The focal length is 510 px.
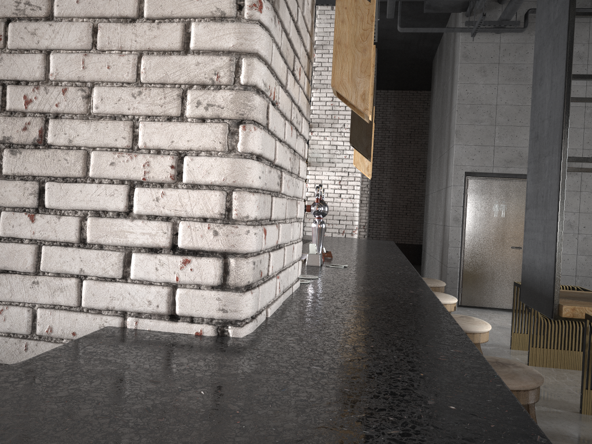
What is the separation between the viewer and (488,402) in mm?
751

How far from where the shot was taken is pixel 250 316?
42.8 inches

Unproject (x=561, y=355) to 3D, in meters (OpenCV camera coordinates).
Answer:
(2.50, 1.36, 4.83)

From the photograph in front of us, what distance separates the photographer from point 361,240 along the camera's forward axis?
5.24 meters

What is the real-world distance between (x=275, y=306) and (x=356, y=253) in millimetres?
2199

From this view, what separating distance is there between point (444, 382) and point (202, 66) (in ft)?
2.47

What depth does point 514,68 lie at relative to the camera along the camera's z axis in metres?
7.71

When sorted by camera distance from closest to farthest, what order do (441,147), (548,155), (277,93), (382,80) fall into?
1. (277,93)
2. (548,155)
3. (441,147)
4. (382,80)

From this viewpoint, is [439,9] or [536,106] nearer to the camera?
[536,106]

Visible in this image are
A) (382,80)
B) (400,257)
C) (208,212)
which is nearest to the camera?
(208,212)

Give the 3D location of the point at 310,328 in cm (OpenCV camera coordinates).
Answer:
(3, 26, 116)

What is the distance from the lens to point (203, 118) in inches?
41.8

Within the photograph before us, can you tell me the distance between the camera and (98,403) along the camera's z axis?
26.1 inches

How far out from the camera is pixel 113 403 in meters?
0.67

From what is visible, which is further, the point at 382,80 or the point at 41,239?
the point at 382,80

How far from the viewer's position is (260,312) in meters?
1.20

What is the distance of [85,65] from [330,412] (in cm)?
86

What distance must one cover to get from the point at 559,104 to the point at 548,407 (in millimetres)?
2287

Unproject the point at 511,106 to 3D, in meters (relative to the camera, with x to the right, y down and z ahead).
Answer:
(3.24, -1.58, 7.71)

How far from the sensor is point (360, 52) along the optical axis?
1.65 metres

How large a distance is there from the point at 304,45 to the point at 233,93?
66 centimetres

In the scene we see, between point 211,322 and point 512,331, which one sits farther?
point 512,331

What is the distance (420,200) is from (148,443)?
47.9 ft
